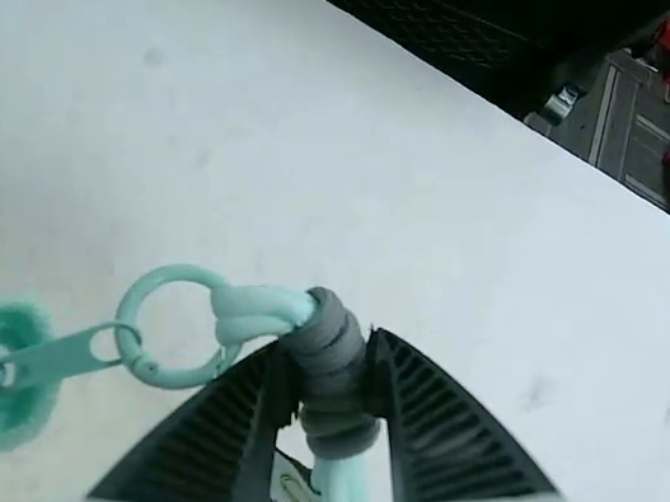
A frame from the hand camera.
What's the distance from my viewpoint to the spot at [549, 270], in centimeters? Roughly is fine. 41
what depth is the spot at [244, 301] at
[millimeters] 128
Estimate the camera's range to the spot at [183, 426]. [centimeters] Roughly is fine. 10
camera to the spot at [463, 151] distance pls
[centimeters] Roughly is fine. 43
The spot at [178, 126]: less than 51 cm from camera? yes
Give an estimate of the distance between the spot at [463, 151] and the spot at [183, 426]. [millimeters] 362
